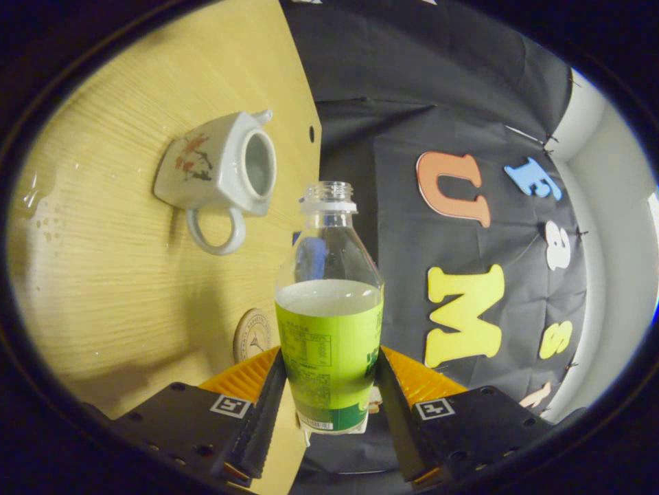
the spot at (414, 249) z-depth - 65.0 centimetres
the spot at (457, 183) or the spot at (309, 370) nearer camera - The spot at (309, 370)
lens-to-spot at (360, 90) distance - 78.2 centimetres
